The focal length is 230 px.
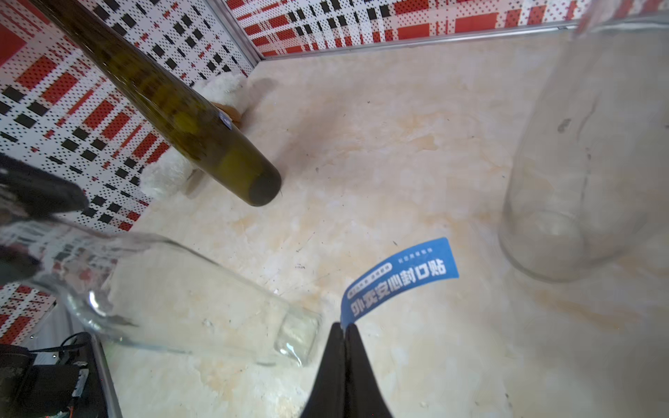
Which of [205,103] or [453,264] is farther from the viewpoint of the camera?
[205,103]

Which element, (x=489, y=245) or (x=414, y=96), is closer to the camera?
(x=489, y=245)

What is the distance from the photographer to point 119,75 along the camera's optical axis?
241mm

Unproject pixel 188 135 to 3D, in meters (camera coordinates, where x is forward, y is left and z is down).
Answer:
(0.290, 0.184, -0.081)

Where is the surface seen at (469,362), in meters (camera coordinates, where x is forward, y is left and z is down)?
(0.204, -0.116, 0.128)

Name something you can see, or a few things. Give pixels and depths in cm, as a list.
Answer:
- blue label (401, 279): 9.9 cm

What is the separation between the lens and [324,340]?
0.26 m

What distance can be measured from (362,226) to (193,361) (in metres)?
0.29

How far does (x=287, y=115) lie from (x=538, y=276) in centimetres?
48.2

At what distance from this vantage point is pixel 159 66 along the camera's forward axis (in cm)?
26.2

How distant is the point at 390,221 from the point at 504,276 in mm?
125

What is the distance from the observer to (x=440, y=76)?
374 mm

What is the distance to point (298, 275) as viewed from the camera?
316 mm

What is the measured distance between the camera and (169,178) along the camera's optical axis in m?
0.47

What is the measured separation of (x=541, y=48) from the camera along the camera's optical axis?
1.041 ft

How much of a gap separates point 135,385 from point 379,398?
1.542ft

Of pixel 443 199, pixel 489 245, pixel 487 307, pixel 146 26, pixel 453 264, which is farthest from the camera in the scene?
pixel 146 26

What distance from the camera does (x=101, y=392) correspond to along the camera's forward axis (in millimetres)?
366
